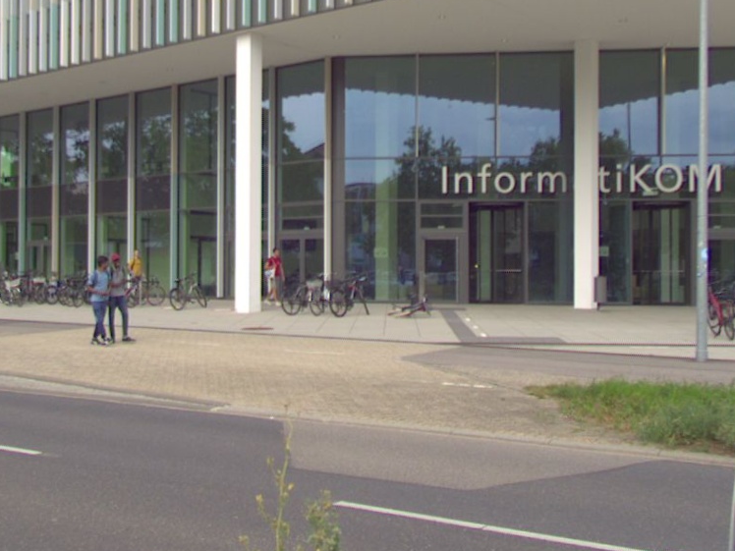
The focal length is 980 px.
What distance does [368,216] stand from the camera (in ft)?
104

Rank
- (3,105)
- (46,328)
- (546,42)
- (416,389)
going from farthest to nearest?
(3,105), (546,42), (46,328), (416,389)

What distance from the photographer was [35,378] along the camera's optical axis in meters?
14.6

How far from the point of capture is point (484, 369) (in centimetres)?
1493

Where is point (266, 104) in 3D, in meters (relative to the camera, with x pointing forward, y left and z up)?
(32.94, 3.44, 5.64)

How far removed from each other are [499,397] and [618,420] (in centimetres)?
223

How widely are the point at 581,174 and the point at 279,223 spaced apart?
9.87 metres

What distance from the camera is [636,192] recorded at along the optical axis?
103ft

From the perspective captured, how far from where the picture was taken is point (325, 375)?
1466 centimetres

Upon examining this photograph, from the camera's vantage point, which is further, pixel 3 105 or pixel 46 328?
pixel 3 105

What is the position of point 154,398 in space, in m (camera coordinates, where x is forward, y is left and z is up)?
(12.54, 2.78, -1.56)

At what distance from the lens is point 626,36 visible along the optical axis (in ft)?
96.8

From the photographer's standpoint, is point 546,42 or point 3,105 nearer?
point 546,42

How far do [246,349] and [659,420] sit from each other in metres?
9.99

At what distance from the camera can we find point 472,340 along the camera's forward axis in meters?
20.1

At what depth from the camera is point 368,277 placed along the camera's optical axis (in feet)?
104

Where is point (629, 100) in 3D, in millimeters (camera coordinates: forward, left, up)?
(40160, -10274, 6774)

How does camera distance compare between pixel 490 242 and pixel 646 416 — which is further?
pixel 490 242

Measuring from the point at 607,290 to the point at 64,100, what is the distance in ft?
72.5

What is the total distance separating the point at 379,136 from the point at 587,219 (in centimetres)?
690

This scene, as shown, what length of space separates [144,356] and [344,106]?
51.9 ft

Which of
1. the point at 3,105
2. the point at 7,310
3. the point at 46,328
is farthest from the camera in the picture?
the point at 3,105

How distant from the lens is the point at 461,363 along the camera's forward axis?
1573cm
